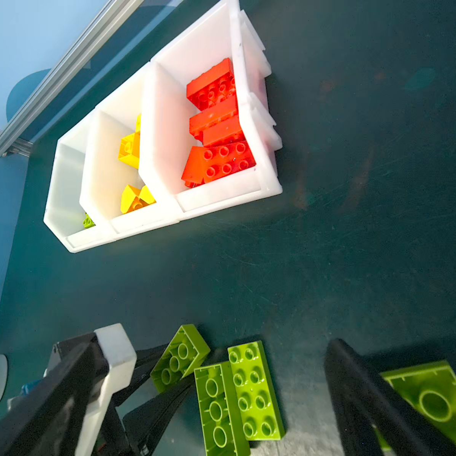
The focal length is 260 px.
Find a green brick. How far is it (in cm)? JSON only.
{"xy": [186, 352], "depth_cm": 25.3}
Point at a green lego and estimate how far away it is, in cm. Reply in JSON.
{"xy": [224, 439], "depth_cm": 21.3}
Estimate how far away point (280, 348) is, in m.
0.217
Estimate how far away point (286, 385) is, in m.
0.207
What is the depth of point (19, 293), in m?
0.603
